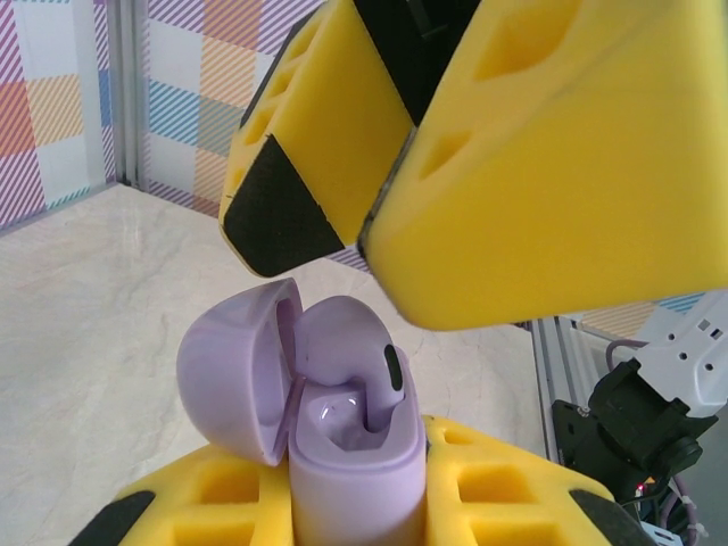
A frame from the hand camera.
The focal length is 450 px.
The pale lilac charging case at (353,466) is at a depth of 2 in.
Looking at the point at (272,362) and the point at (405,278), the camera sits closer to the point at (405,278).
The estimated depth of the point at (647,435) from the camera is 15 in.
Judging by eye, the point at (469,100) is 2 in from the camera.
Of the point at (59,138) and the point at (444,59), the camera is closer to the point at (444,59).
The point at (221,255) lies at roughly 25 in from the camera.
